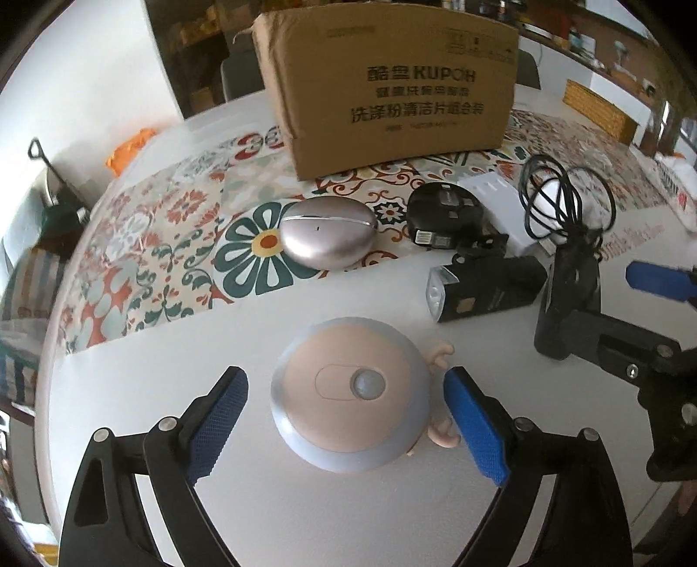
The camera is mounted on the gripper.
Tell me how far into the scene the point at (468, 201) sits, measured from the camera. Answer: Maybe 6.1 inches.
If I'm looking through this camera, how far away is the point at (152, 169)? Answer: The depth is 12.6 inches.
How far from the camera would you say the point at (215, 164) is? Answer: Roughly 10.8 inches.
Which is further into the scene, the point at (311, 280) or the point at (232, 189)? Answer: Looks like the point at (232, 189).
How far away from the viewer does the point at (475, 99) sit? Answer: Close to 6.8 inches.
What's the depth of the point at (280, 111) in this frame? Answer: Somewhere near 6.3 inches.
